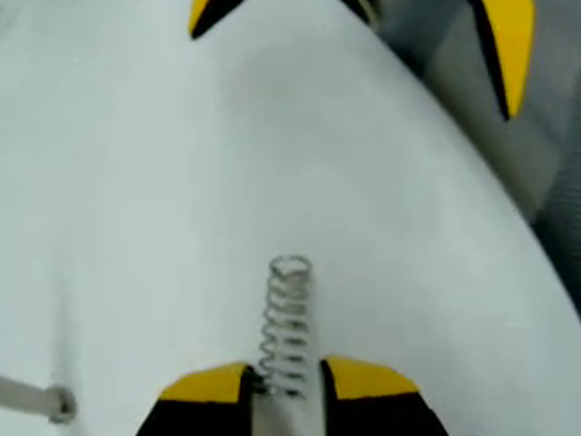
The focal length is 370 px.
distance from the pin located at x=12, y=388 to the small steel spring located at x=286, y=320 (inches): 4.0
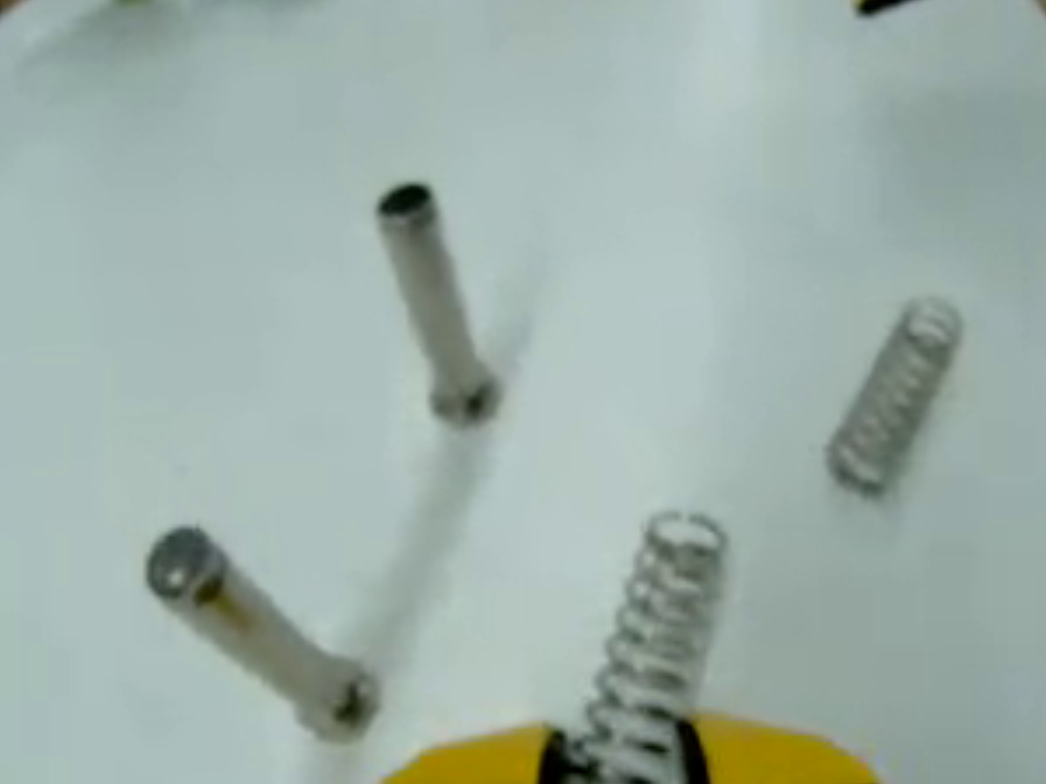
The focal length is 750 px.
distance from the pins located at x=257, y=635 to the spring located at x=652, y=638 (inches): 2.8
